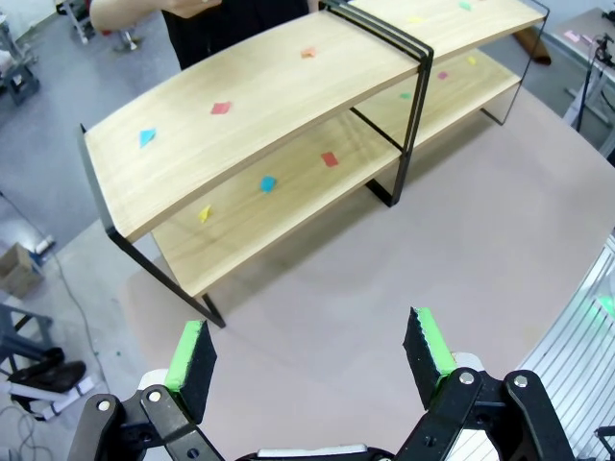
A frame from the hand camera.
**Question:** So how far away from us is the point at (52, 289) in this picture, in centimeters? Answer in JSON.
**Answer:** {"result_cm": 159.8}

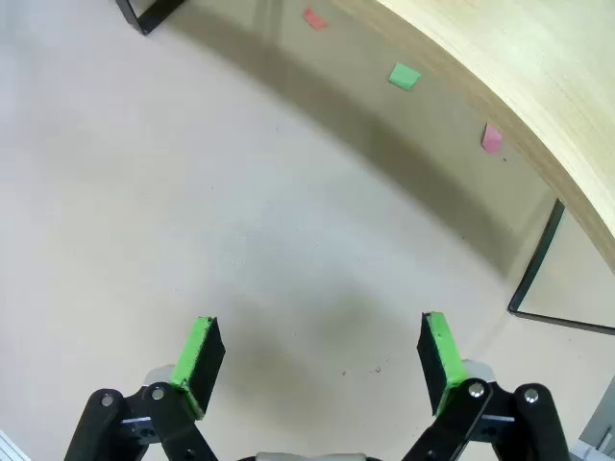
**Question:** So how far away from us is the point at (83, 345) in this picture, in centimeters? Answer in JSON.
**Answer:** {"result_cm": 22.3}

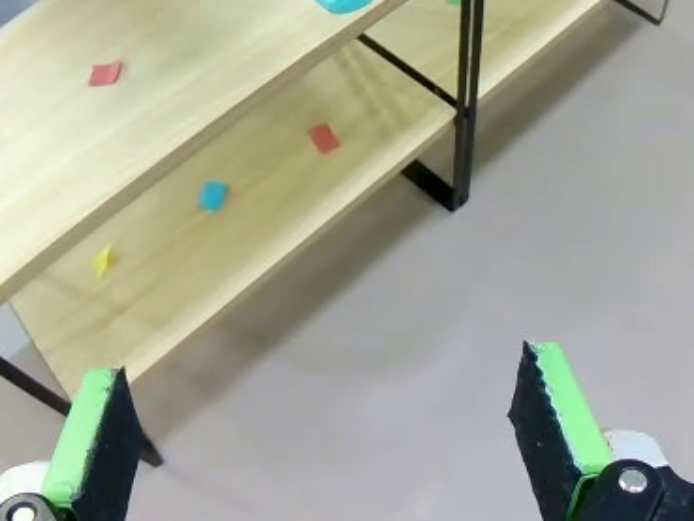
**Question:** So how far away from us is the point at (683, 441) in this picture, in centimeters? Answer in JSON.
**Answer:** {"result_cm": 58.2}

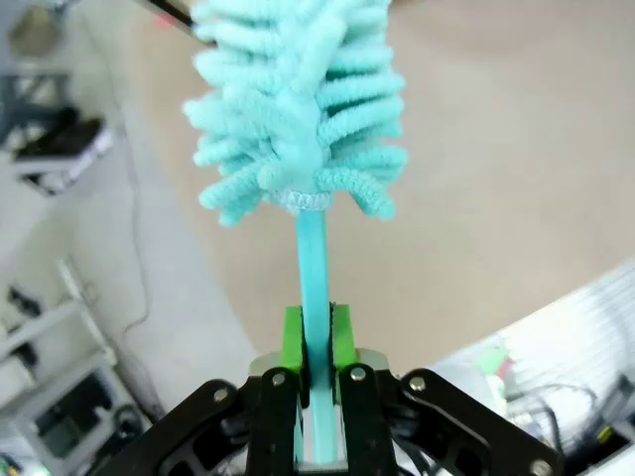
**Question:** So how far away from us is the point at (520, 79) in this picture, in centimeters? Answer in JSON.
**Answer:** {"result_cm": 35.7}

